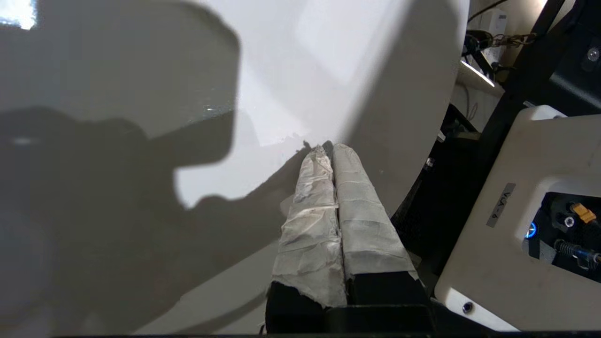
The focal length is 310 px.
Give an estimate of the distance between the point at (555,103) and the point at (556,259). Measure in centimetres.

roughly 13.6 centimetres

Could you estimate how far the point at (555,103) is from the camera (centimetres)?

26.4 centimetres from the camera.

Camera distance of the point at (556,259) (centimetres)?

Close to 25.8 centimetres.

